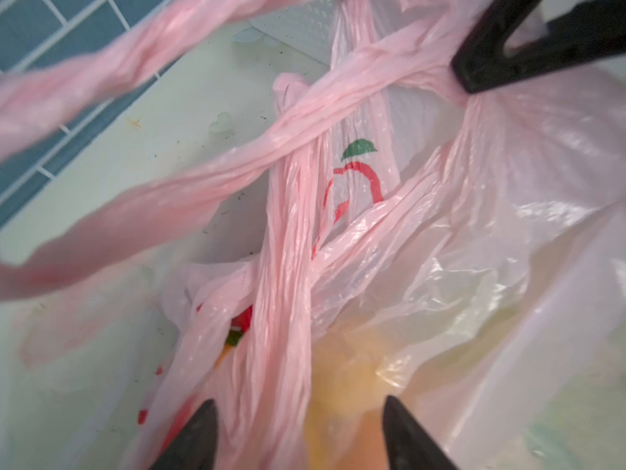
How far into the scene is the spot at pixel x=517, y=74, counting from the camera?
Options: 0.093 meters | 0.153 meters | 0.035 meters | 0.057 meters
0.093 meters
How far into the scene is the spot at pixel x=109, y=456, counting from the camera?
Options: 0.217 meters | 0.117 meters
0.217 meters
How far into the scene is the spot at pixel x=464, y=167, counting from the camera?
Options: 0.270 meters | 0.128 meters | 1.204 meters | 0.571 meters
0.128 meters
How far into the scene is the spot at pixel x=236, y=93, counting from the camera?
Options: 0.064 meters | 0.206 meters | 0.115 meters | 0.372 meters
0.372 meters
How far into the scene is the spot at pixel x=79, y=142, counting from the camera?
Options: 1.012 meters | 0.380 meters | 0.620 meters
0.380 meters
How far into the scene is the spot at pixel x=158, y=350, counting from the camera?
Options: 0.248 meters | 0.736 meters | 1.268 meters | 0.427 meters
0.248 meters
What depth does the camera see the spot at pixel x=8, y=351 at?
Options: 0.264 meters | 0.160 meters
0.264 meters
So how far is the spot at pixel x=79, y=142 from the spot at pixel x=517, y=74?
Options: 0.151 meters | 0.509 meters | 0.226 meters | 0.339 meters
0.509 meters
